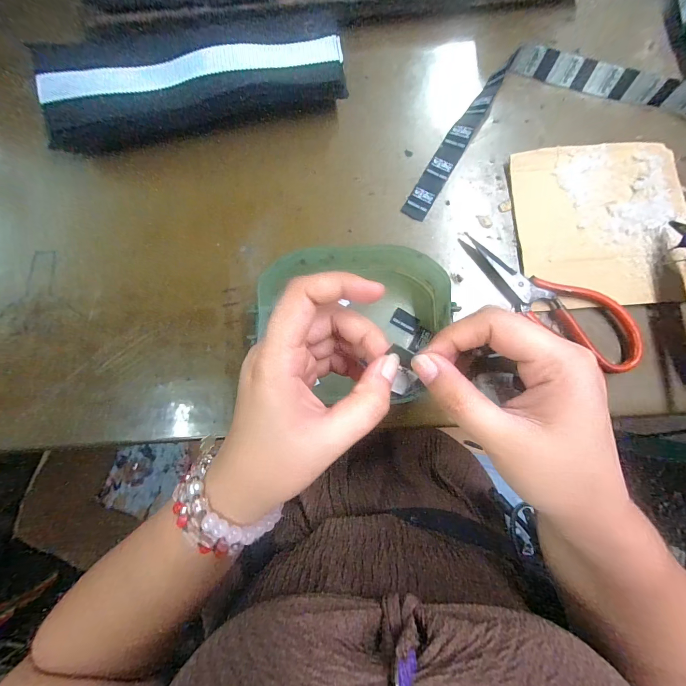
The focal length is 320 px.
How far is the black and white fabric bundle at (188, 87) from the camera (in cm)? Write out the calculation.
Endpoints: (44, 116), (343, 69)
Actual span: about 29.8 cm
Span in pixels = sqrt((343 - 44)^2 + (116 - 69)^2) = 303 px
Distance from the camera = focal length * actual span / span in pixels = 320 * 29.8 / 303 = 31.5 cm
